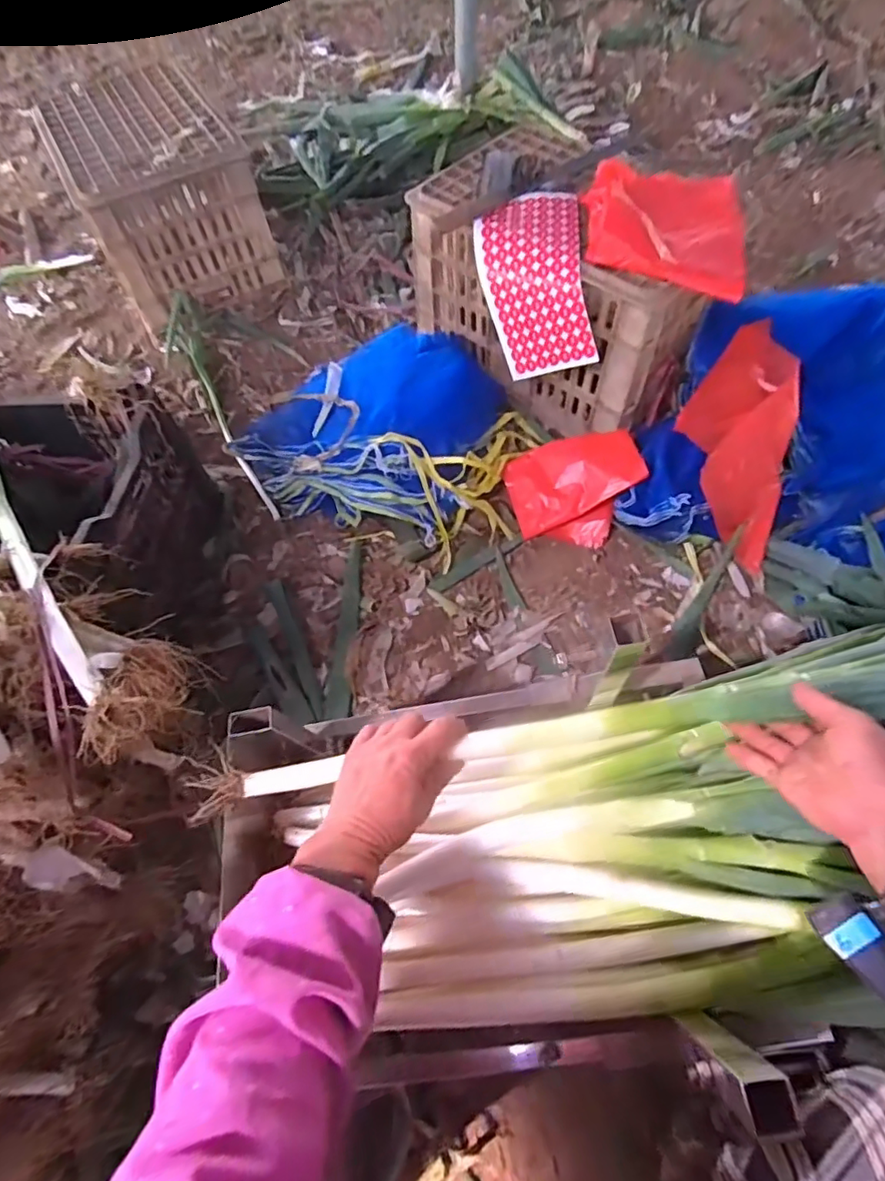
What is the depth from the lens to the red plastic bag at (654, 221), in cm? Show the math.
Opposite edges: (586, 229), (744, 229)
Actual span parallel to the image plane ~ 24.0 cm
Span in pixels = 744 - 586 = 158 px
Focal length ~ 570 px
Depth = focal length * actual span / span in pixels = 570 * 24.0 / 158 = 86.6 cm
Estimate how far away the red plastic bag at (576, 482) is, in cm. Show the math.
Opposite edges: (503, 472), (649, 472)
Actual span parallel to the image plane ~ 24.5 cm
Span in pixels = 649 - 503 = 146 px
Depth = focal length * actual span / span in pixels = 570 * 24.5 / 146 = 95.7 cm
